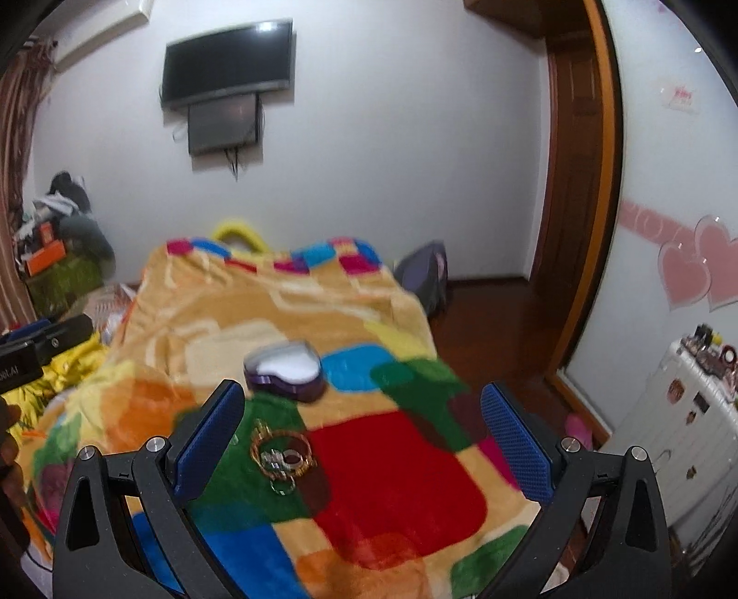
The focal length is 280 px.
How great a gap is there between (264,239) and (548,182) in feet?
6.385

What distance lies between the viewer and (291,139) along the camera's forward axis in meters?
1.301

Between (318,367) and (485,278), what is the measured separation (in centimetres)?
192.5

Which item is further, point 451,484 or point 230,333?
point 230,333

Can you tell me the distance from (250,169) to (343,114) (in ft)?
1.910

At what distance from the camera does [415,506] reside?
0.659 ft

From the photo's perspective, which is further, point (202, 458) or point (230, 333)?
point (230, 333)

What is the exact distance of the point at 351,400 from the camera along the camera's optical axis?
0.321 meters

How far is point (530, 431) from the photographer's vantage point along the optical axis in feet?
0.242

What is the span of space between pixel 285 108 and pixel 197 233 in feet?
2.813

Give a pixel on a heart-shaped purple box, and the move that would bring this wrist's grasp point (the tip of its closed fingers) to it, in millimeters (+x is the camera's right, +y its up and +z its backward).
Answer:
[284,371], offset (-95, -47, -212)

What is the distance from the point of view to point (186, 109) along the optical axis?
1070 millimetres

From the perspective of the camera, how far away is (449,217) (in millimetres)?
1683

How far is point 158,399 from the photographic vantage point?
11.24 inches

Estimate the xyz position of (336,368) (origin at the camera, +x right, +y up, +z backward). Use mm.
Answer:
(-30, -87, -381)

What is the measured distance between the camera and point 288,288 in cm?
75.9

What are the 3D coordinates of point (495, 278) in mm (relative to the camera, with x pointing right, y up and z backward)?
(1034, 197, -1988)

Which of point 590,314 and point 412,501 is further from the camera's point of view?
point 590,314

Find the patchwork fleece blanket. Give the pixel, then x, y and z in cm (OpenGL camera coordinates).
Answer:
[396,466], at (3.5, -15.3, -23.8)
